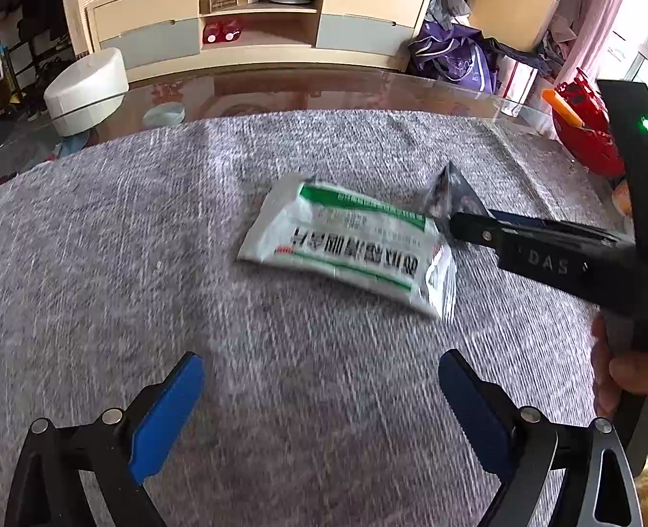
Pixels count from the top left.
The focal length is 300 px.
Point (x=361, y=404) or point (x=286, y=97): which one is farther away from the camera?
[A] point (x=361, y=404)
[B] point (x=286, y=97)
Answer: [B] point (x=286, y=97)
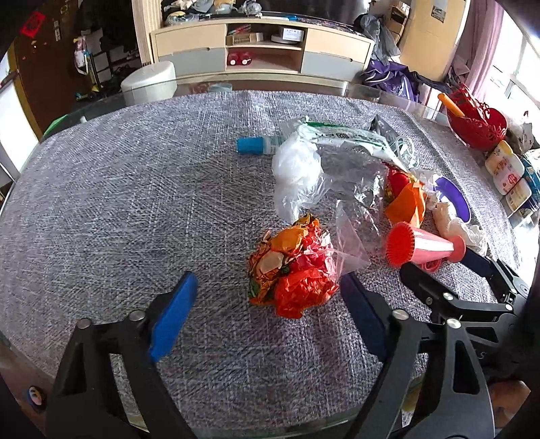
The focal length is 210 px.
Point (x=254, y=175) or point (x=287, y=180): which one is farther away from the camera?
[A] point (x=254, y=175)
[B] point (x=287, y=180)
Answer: [A] point (x=254, y=175)
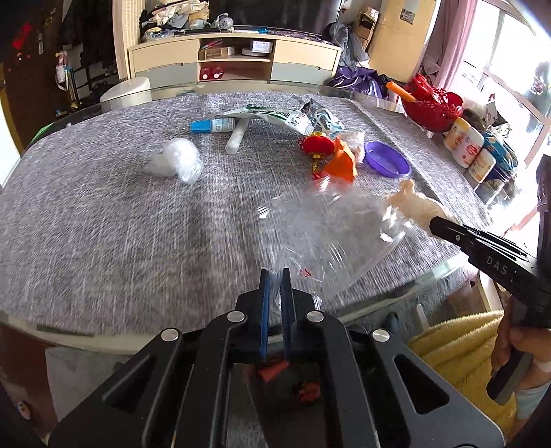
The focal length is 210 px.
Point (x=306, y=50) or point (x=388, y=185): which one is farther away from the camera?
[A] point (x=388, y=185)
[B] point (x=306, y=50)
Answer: [B] point (x=306, y=50)
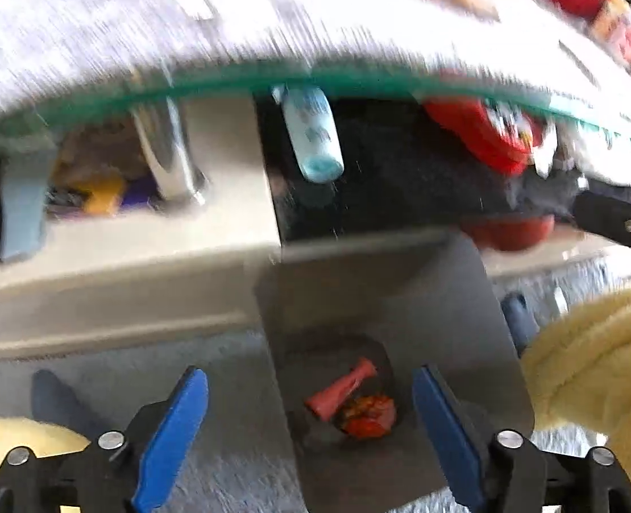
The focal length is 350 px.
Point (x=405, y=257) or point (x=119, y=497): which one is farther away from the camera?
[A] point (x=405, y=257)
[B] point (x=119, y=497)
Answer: [A] point (x=405, y=257)
